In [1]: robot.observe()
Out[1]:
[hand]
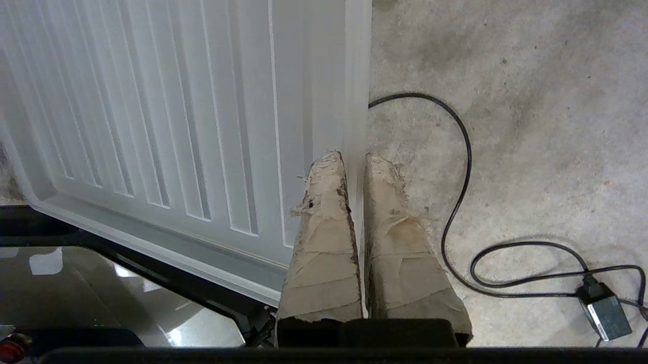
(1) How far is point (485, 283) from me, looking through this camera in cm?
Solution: The depth is 58.3 centimetres.
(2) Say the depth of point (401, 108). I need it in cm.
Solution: 46.0 centimetres.
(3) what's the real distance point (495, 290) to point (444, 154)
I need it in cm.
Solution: About 29.2 centimetres apart.
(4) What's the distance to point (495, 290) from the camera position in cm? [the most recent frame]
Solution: Somewhere near 58.9 centimetres.
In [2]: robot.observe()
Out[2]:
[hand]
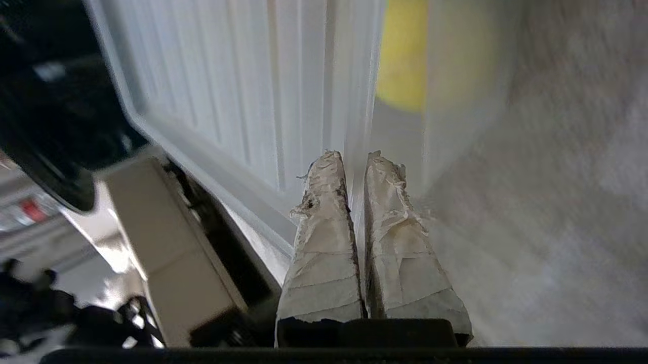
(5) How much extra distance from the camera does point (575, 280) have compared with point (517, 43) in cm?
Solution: By about 2.8 centimetres.
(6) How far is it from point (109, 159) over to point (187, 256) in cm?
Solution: Around 42.3 centimetres.
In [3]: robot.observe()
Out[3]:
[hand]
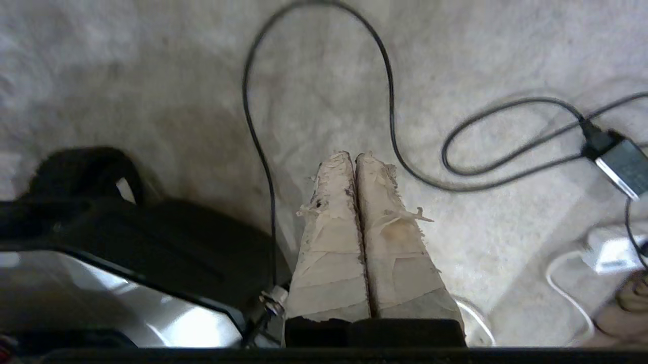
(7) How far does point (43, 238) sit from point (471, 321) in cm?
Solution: Roughly 68.2 centimetres in a straight line.
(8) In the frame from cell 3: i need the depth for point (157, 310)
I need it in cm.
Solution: It's roughly 28.7 centimetres from the lens.
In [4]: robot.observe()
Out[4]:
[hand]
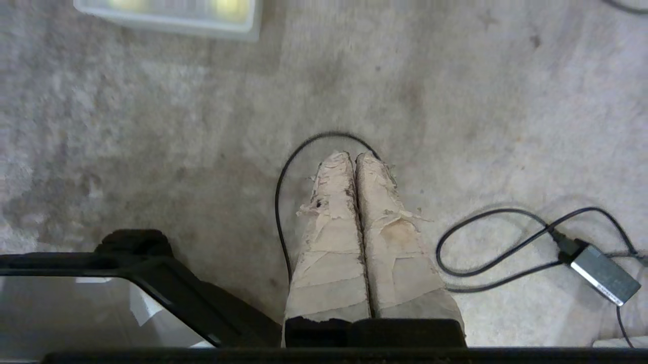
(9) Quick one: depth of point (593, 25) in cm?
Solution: I'd say 51.4 centimetres.
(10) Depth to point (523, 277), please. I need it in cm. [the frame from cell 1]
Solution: Approximately 57.4 centimetres.
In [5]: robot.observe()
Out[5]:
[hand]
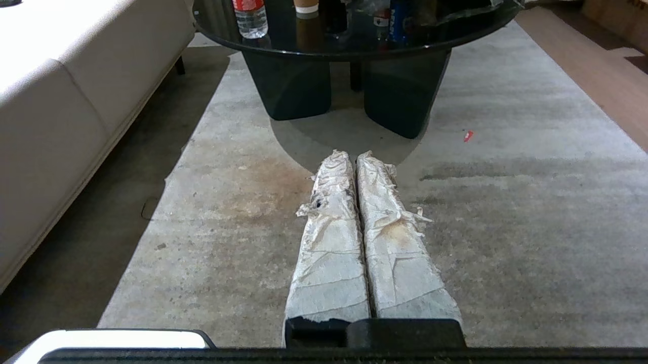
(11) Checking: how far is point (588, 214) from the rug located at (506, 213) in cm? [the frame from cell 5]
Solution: About 20.9 centimetres apart.
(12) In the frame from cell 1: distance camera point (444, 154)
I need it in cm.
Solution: I'd say 48.6 centimetres.
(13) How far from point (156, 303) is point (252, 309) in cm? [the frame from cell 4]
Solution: Estimated: 22.5 centimetres.
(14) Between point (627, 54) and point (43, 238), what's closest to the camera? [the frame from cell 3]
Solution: It's point (43, 238).
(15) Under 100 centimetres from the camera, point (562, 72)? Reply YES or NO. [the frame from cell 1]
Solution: YES
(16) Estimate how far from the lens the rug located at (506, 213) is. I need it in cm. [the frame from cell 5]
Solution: It's roughly 87.1 centimetres from the lens.
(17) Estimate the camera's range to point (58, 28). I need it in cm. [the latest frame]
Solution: It's 88.3 centimetres away.
